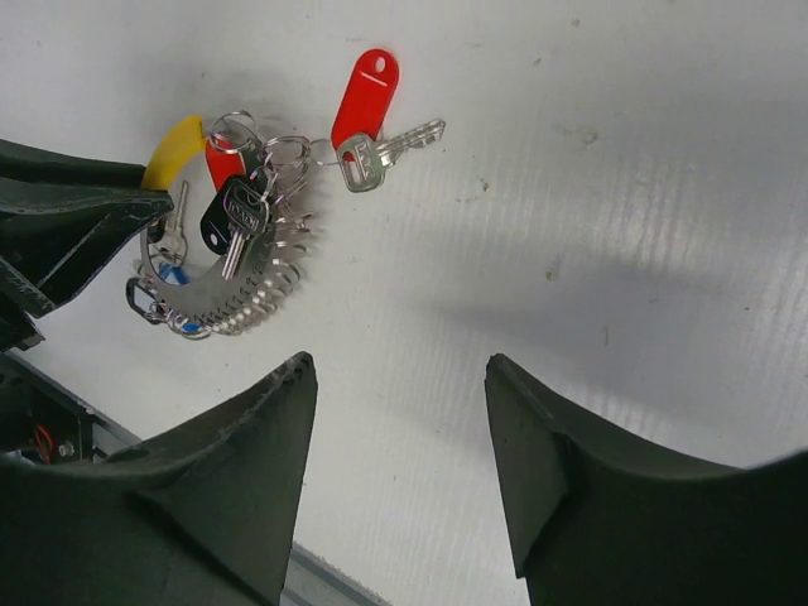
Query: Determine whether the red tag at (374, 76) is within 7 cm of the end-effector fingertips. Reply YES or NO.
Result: NO
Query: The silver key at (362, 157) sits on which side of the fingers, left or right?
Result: left
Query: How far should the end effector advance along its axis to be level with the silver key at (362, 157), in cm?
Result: 10.4 cm
